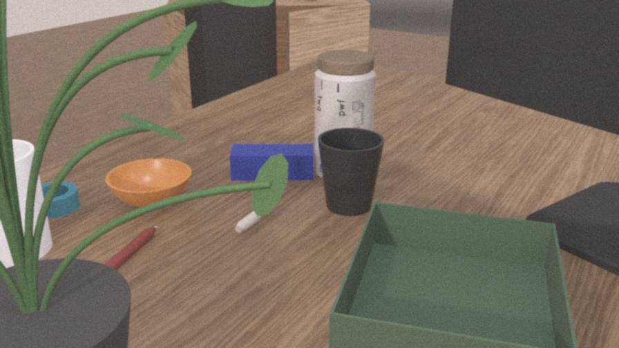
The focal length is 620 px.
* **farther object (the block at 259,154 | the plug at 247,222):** block
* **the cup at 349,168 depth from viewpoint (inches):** 24.0
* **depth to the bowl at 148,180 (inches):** 27.4
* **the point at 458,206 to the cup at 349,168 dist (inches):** 5.4
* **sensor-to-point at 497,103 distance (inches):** 39.0
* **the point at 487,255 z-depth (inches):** 22.0
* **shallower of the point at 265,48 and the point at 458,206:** point at 458,206
